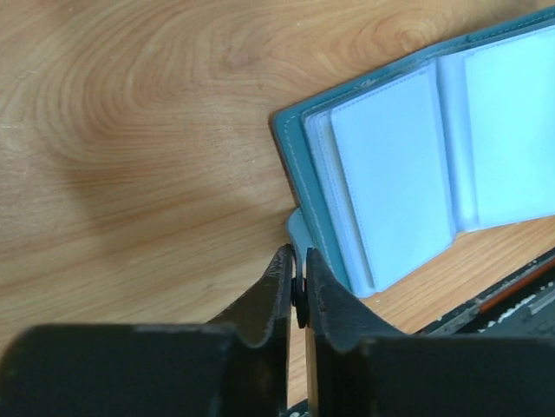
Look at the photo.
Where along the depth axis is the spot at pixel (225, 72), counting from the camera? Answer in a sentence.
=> The camera depth at the spot at pixel (225, 72) is 13.5 cm.
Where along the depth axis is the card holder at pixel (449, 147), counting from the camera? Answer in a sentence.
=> The camera depth at the card holder at pixel (449, 147) is 17.7 cm.
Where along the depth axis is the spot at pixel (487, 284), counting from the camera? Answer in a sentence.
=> The camera depth at the spot at pixel (487, 284) is 24.5 cm.
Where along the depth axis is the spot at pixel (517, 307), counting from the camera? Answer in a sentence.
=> The camera depth at the spot at pixel (517, 307) is 27.4 cm.
